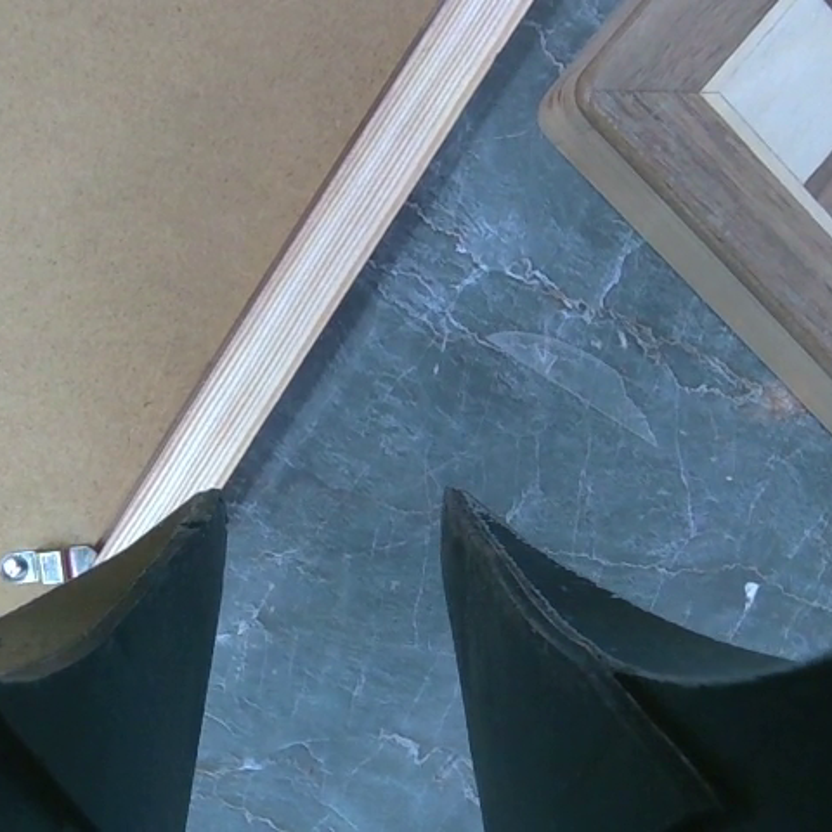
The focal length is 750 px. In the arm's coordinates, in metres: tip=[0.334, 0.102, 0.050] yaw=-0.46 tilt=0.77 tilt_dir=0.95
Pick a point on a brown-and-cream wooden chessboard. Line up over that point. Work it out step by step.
Brown-and-cream wooden chessboard: pixel (824, 143)
Where the gripper would land: (308, 465)
Error right in the image ≈ 0.115 m
Error up in the image ≈ 0.076 m
Image right, in the arm's axes = (cos(yaw), sin(yaw)) = (cos(-0.46), sin(-0.46)) = (0.896, -0.444)
Image up, in the arm's axes = (-sin(yaw), cos(yaw)) = (0.444, 0.896)
Move = error right · image right + error up · image up = 0.115 · (0.896, -0.444) + 0.076 · (0.444, 0.896) = (0.137, 0.017) m
New position = tip + move = (0.334, 0.102) + (0.137, 0.017) = (0.471, 0.119) m
Distance to move = √(0.137² + 0.017²) = 0.138 m
Lined up before moving (within 0.02 m)? 0.138 ≥ 0.02, so no
